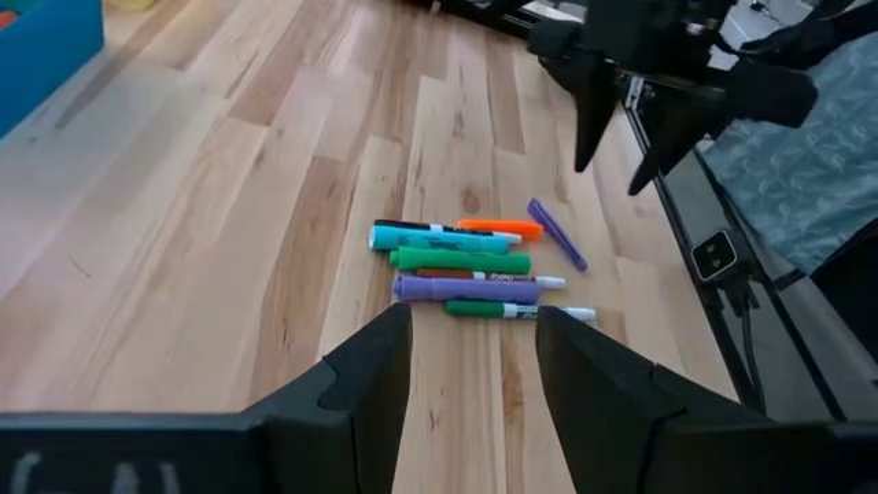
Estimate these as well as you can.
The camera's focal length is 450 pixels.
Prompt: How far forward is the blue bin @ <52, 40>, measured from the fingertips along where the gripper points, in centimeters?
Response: 27.4 centimeters

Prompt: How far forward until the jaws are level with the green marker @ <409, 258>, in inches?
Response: 9.0 inches

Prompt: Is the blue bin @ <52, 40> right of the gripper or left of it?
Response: left

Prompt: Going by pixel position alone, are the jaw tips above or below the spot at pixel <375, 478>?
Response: above

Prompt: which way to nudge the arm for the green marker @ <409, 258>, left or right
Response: left

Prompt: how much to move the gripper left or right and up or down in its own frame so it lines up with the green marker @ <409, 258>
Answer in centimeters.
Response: left by 3.6 centimeters / down by 6.9 centimeters

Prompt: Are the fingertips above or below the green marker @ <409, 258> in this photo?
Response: below

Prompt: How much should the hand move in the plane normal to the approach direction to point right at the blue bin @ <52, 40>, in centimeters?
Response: left by 30.8 centimeters / up by 9.2 centimeters

